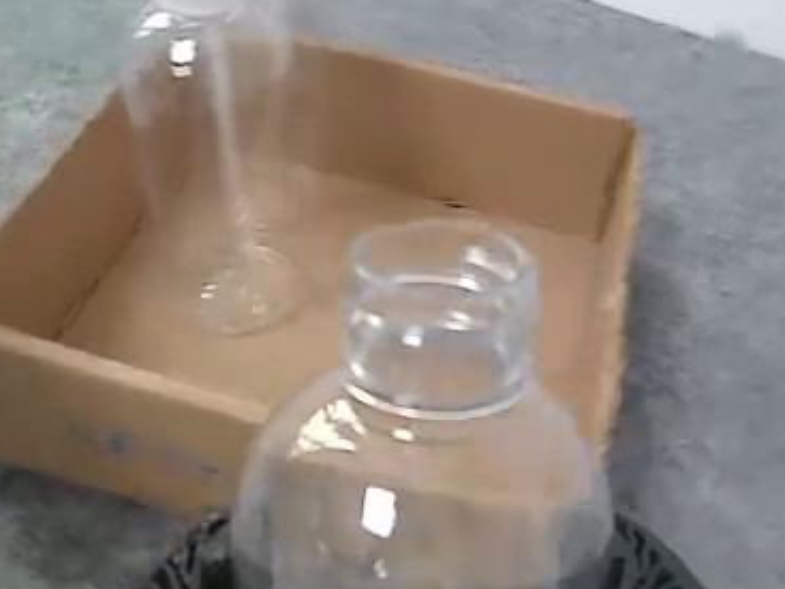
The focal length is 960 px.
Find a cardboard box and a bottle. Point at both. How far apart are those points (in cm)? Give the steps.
Cardboard box: at (78, 367), depth ~ 21.2 cm
Bottle: at (424, 515), depth ~ 10.6 cm
Difference across the image ~ 8.1 cm
Depth difference = 21.2 - 10.6 = 10.6 cm
Distance = sqrt(difference across the image**2 + depth difference**2) = sqrt(8.1**2 + 10.6**2) = 13.3 cm
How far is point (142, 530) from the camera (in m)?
0.250
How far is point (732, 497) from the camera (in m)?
0.281
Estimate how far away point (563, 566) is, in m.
0.110
